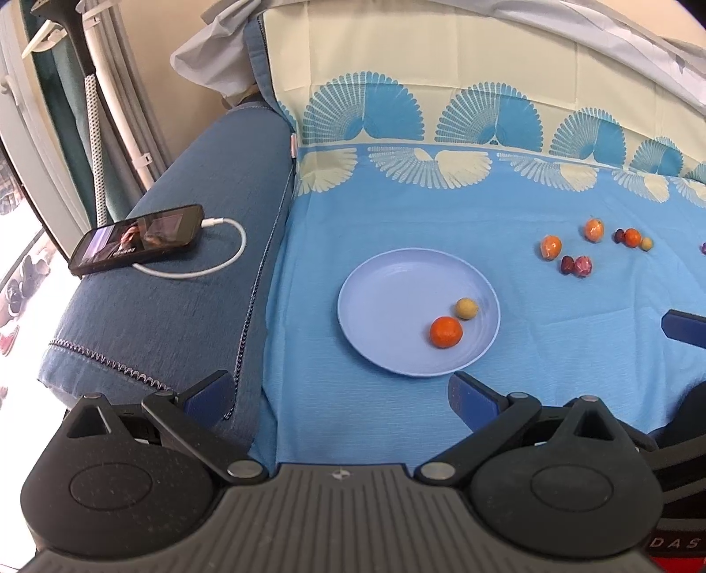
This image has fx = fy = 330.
Camera distance of the orange fruit at pixel (446, 332)? Give it in mm. Leave out the unit.
353
Depth comparison between the phone at pixel (137, 238) and the spot at pixel (625, 314): which is farther?
spot at pixel (625, 314)
Depth check: which is nearer the camera, the dark blue sofa armrest at pixel (190, 282) or the pale blue plate at pixel (388, 282)?
dark blue sofa armrest
Camera distance of the small yellow fruit at pixel (467, 307)? Give it in mm. Leave out the unit.
382
Find which of the spot at pixel (593, 164) and the spot at pixel (373, 363) lies farther from the camera.
spot at pixel (593, 164)
What's the z-distance of the spot at pixel (398, 189) from the camera? Give it in mm. Leave out the unit.
606
Estimate the distance from the camera to the spot at pixel (375, 164). Give it in mm. Leave out the unit.
664
What's the camera's distance to the spot at pixel (520, 119)? Give it in mm. Leave out the unit.
601
